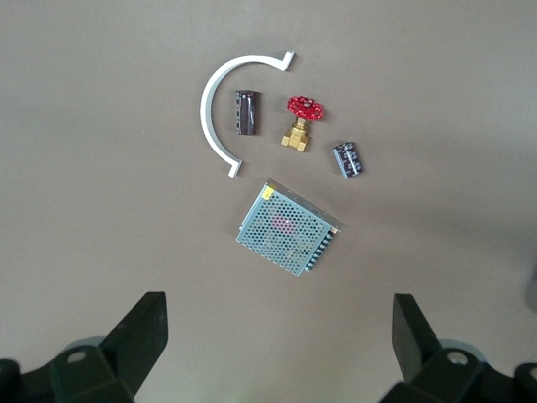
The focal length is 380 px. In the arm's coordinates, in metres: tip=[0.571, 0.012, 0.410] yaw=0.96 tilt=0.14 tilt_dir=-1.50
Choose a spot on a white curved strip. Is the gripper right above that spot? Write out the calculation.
White curved strip: pixel (282, 65)
Going straight down, the gripper lands at: (326, 162)
Error right in the image ~ -0.057 m
Error up in the image ~ 0.139 m
Image right, in the arm's axes = (cos(yaw), sin(yaw)) = (cos(0.96), sin(0.96)) = (0.574, 0.819)
Image up, in the arm's axes = (-sin(yaw), cos(yaw)) = (-0.819, 0.574)
Move = error right * image right + error up * image up = -0.057 * (0.574, 0.819) + 0.139 * (-0.819, 0.574) = (-0.147, 0.033) m
Goal = tip + move = (0.571, 0.012) + (-0.147, 0.033) = (0.424, 0.045) m
Length of the move = sqrt((-0.147)**2 + 0.033**2) = 0.151 m
Lined up (within 0.02 m)? 0.151 >= 0.02, so no
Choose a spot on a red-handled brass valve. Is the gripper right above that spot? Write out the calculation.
Red-handled brass valve: pixel (306, 108)
Going straight down, the gripper lands at: (326, 162)
Error right in the image ~ -0.025 m
Error up in the image ~ 0.080 m
Image right, in the arm's axes = (cos(yaw), sin(yaw)) = (cos(0.96), sin(0.96)) = (0.574, 0.819)
Image up, in the arm's axes = (-sin(yaw), cos(yaw)) = (-0.819, 0.574)
Move = error right * image right + error up * image up = -0.025 * (0.574, 0.819) + 0.080 * (-0.819, 0.574) = (-0.080, 0.025) m
Goal = tip + move = (0.571, 0.012) + (-0.080, 0.025) = (0.491, 0.037) m
Length of the move = sqrt((-0.080)**2 + 0.025**2) = 0.084 m
Lined up (within 0.02 m)? 0.084 >= 0.02, so no
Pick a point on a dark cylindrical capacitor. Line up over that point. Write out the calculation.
Dark cylindrical capacitor: pixel (246, 98)
Going straight down, the gripper lands at: (326, 162)
Error right in the image ~ -0.109 m
Error up in the image ~ 0.096 m
Image right, in the arm's axes = (cos(yaw), sin(yaw)) = (cos(0.96), sin(0.96)) = (0.574, 0.819)
Image up, in the arm's axes = (-sin(yaw), cos(yaw)) = (-0.819, 0.574)
Move = error right * image right + error up * image up = -0.109 * (0.574, 0.819) + 0.096 * (-0.819, 0.574) = (-0.141, -0.034) m
Goal = tip + move = (0.571, 0.012) + (-0.141, -0.034) = (0.430, -0.022) m
Length of the move = sqrt((-0.141)**2 + (-0.034)**2) = 0.145 m
Already lined up (within 0.02 m)? 0.145 >= 0.02, so no
